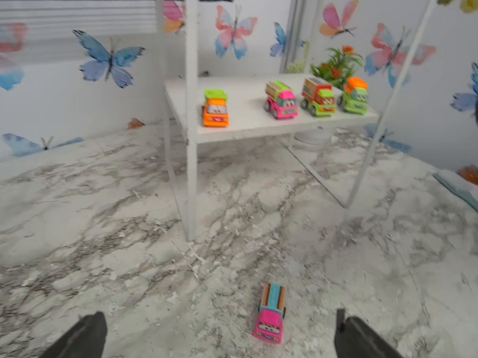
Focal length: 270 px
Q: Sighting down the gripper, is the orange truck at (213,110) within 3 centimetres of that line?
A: Yes
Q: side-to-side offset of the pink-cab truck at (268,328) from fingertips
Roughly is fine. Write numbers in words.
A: Right: five centimetres
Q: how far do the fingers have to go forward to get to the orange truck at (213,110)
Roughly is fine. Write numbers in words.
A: Twenty-four centimetres
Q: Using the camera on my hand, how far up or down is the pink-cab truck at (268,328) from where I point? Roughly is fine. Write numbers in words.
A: Down: seventeen centimetres
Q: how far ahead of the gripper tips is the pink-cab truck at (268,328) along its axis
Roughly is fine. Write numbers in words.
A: Twelve centimetres
